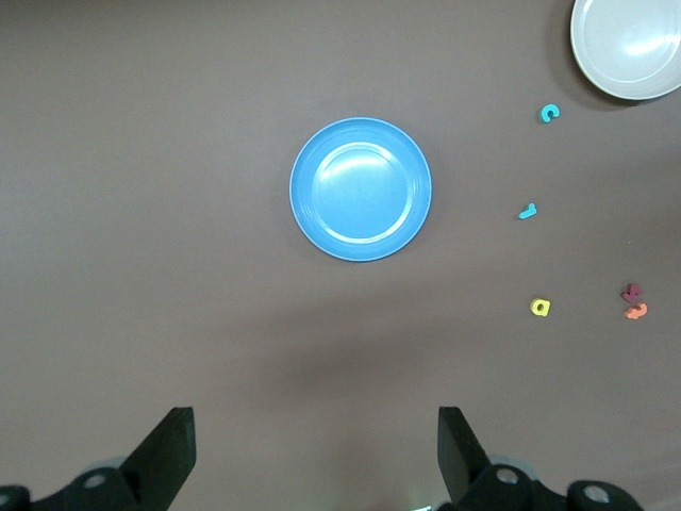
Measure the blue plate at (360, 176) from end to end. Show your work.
Real span ≈ 19.8 cm
Endpoints: (360, 118), (360, 261)
Span in the image = 261 - 118 = 143 px
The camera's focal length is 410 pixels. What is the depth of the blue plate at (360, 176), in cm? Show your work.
Distance = focal length * real span / span in the image = 410 * 19.8 / 143 = 56.8 cm
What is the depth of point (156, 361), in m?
0.63
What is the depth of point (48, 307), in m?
0.61
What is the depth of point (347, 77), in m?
0.57
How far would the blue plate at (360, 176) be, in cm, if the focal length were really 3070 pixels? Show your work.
Distance = focal length * real span / span in the image = 3070 * 19.8 / 143 = 425.1 cm
